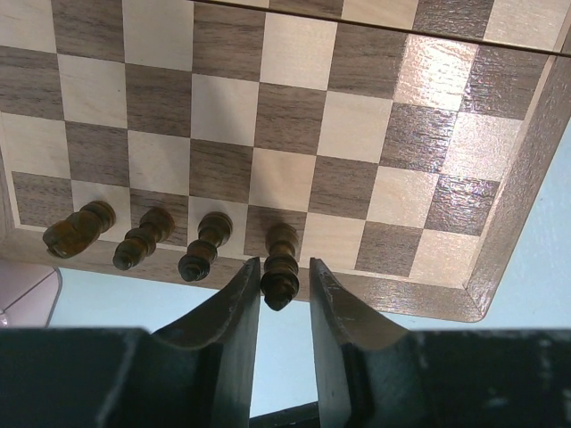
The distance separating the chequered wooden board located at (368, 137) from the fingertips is 7cm.
